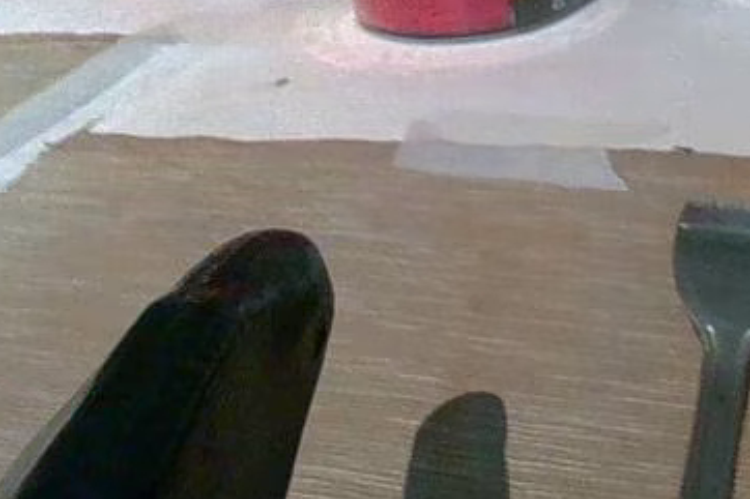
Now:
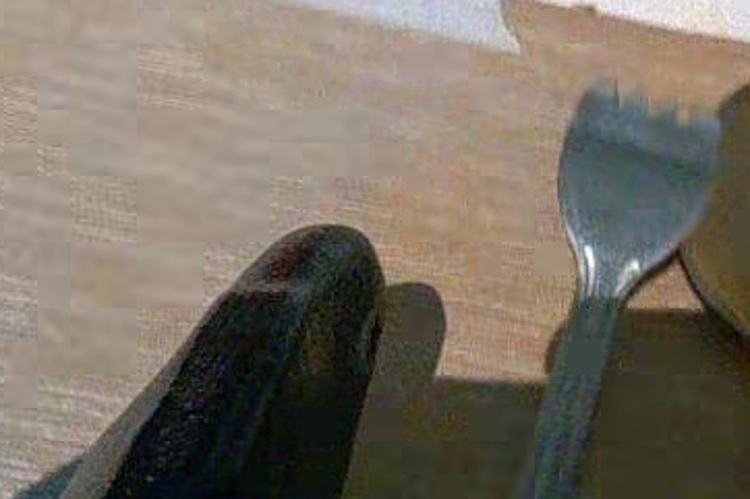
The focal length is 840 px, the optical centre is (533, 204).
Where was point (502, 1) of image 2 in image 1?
[610, 153]
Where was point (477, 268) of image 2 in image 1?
[597, 354]
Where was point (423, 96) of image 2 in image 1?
[547, 230]
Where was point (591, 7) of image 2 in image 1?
[688, 149]
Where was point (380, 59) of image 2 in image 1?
[510, 207]
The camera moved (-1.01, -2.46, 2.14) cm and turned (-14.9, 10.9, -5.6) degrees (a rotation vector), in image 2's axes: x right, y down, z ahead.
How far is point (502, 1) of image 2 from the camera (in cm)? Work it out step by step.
Match in image 1: (610, 153)
Lens distortion: small
Without the rotation = (610, 153) rotated by (14.9, -10.9, 5.6) degrees = (465, -75)
Shift in y = -75 - 1 = -76 px
Pixels from centre = -75 - 204 = -279 px
Depth = (focal length * move down - pixels from centre * move ahead) / shift = (840 * (-2.46) - (-279) * 2.14) / (-76) = (-2066.4 - (-597.06)) / (-76) = -1469.34 / (-76) = 19.3 cm
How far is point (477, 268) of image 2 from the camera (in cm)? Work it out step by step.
Match in image 1: (597, 354)
Lens distortion: small
Without the rotation = (597, 354) rotated by (14.9, -10.9, 5.6) degrees = (432, 131)
Shift in y = 131 - 268 = -137 px
Pixels from centre = 131 - 204 = -73 px
Depth = (focal length * move down - pixels from centre * move ahead) / shift = (840 * (-2.46) - (-73) * 2.14) / (-137) = (-2066.4 - (-156.22)) / (-137) = -1910.18 / (-137) = 13.9 cm
